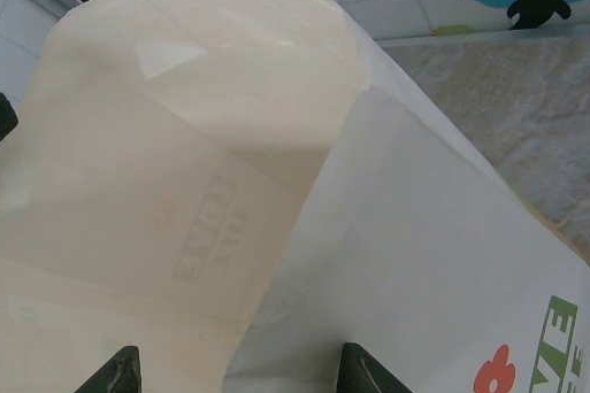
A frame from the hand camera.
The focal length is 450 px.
Input: Sideways distance, fingertips to the paper bag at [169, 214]? I need it in centimetres.
Output: To be in line with the paper bag, the fingertips should slide 3.9 cm to the left.
Input: How much farther forward along the tool axis is the paper bag than the fingertips? I need it in centimetres.
Output: The forward distance from the fingertips along the tool axis to the paper bag is 15.8 cm.
